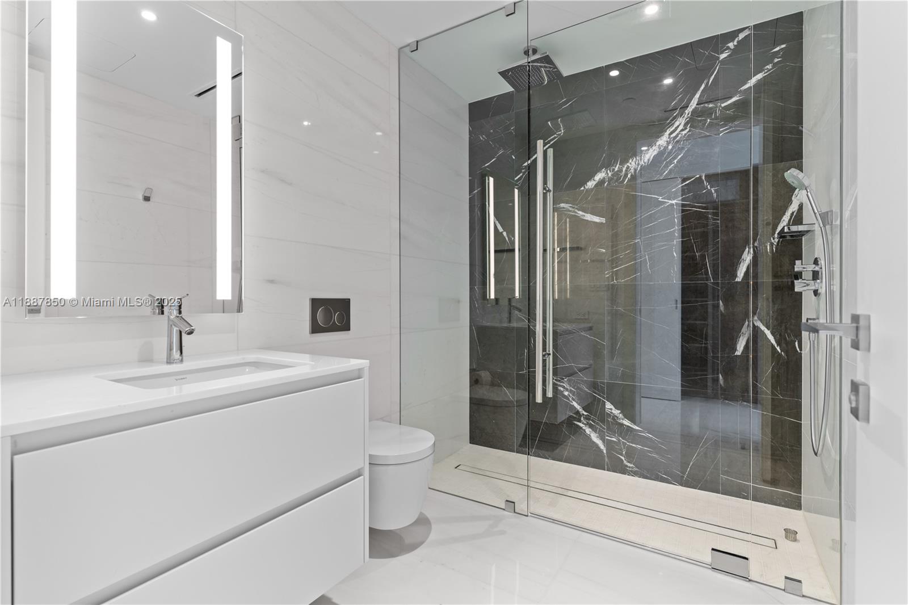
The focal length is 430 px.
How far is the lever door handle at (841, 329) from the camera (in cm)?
61.9
